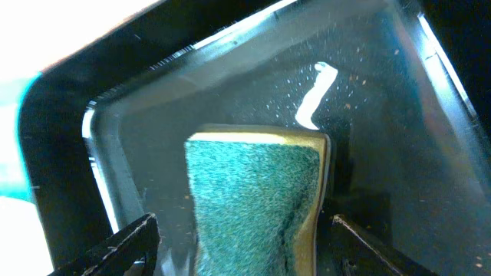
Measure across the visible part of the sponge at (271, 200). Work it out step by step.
Actual size ~ 5.3 cm
Opposite edges: (192, 200), (323, 200)
Size in the image = 323 - 192 = 131 px
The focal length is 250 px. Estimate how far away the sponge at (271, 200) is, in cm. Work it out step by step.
Distance from the camera = focal length * actual size / size in the image = 250 * 5.3 / 131 = 10.1 cm
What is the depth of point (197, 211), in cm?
10.5
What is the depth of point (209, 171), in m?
0.10
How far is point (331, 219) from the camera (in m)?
0.11
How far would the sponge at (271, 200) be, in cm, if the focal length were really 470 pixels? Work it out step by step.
Distance from the camera = focal length * actual size / size in the image = 470 * 5.3 / 131 = 19.0 cm
